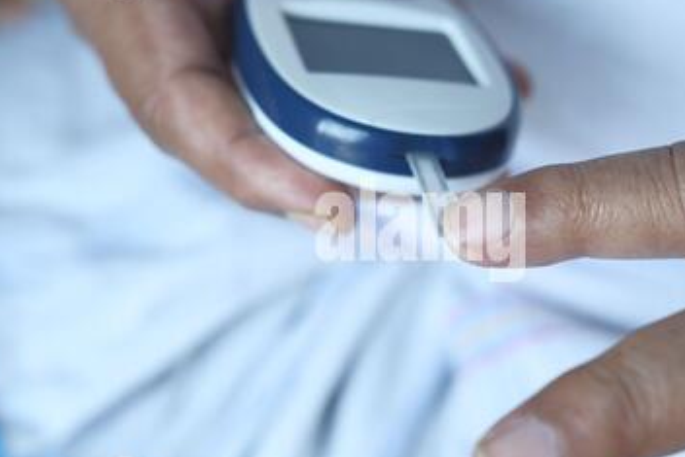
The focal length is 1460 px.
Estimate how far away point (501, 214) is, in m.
0.248
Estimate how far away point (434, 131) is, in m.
0.281
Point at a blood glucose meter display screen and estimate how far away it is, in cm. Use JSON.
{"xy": [376, 51], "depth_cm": 30.9}
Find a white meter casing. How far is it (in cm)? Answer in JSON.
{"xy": [370, 74], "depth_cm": 29.5}
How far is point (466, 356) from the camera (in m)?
0.324
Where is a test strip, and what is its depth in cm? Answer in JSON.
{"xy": [431, 183], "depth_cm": 27.6}
